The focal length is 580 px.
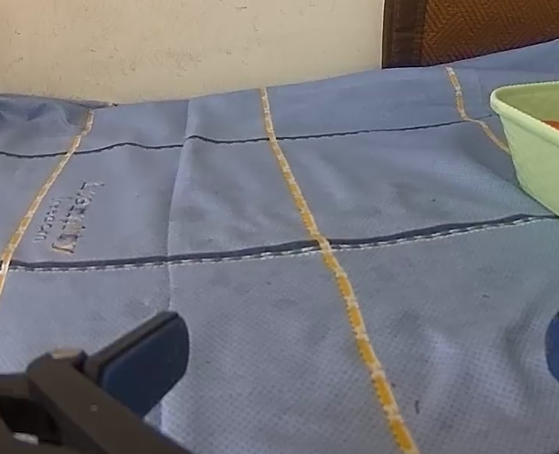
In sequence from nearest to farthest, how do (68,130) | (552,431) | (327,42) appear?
(552,431) < (68,130) < (327,42)

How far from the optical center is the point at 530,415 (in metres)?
0.167

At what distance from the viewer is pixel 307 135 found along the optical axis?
41.5cm

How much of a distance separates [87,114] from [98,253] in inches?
9.50

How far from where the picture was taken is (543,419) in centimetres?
16.5

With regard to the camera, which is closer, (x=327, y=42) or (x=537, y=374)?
(x=537, y=374)

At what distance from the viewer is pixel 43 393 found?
3.33 inches

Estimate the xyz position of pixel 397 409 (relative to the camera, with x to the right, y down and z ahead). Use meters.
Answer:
(0.036, 0.060, 0.177)

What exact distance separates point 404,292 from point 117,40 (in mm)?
355

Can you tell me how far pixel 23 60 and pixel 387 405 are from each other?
1.430ft

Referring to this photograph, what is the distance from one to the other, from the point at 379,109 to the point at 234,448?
324 millimetres

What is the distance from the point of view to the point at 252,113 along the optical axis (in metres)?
0.455

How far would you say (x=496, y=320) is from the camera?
0.688 ft

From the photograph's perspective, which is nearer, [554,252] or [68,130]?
[554,252]

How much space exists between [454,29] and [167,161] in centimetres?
28.4

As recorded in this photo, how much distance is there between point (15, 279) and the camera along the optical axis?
0.819ft

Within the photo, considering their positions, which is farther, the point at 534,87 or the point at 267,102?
the point at 267,102

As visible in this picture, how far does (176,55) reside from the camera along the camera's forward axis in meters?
0.478

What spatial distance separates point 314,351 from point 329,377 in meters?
0.015

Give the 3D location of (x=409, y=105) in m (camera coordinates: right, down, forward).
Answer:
(0.102, -0.095, 0.437)

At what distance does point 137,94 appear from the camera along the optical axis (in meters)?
0.491

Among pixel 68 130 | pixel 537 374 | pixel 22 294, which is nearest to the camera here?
pixel 537 374

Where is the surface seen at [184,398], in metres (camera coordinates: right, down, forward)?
(-0.033, 0.058, 0.187)
